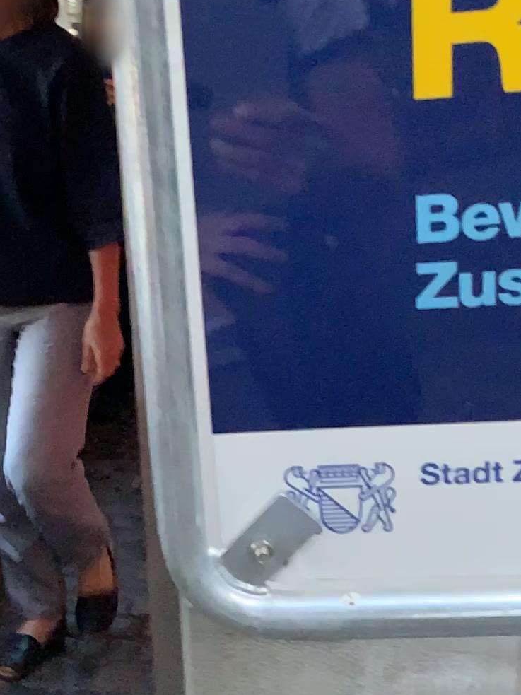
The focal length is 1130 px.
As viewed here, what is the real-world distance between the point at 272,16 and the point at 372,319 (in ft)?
0.53

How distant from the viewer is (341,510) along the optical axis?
24.8 inches

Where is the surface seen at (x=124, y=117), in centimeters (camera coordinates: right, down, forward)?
(-13, -22, 108)

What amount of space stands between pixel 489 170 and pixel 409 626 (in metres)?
0.27

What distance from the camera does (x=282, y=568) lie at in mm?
644

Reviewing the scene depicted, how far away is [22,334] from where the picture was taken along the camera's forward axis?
221 cm

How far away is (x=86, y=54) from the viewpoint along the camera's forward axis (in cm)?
205

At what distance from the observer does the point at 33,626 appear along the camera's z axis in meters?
2.43

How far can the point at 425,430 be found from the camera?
24.2 inches

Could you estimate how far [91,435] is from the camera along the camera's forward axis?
229 centimetres

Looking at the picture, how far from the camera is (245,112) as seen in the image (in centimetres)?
56

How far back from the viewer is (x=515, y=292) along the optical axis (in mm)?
588

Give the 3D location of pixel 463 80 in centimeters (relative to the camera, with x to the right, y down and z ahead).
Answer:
(10, -13, 55)

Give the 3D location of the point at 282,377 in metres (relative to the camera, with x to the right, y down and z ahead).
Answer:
(0.01, 0.02, 0.61)
